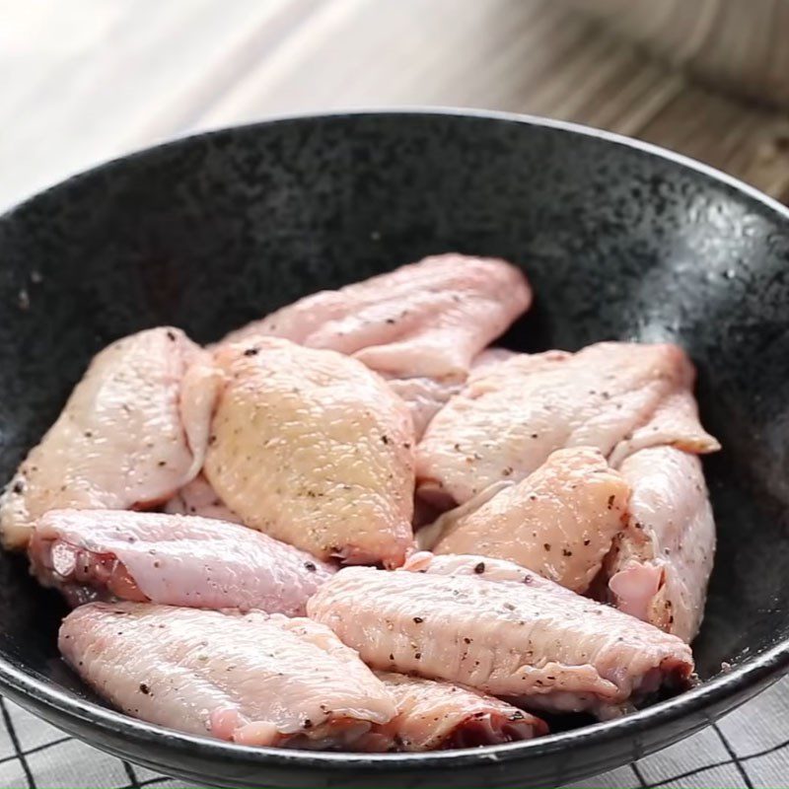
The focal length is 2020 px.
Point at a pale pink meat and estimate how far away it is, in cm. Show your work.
Position in the image: (502, 636)
Edges: (310, 601), (691, 672)
Size in pixels = √((691 − 310)² + (672 − 601)²) = 388 px
Real size ≈ 9.0 cm
Depth = focal length × real size ÷ size in pixels = 2020 × 9.0 ÷ 388 = 46.9 cm
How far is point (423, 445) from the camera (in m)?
0.538
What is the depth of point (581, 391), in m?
0.549
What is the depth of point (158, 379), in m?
0.557
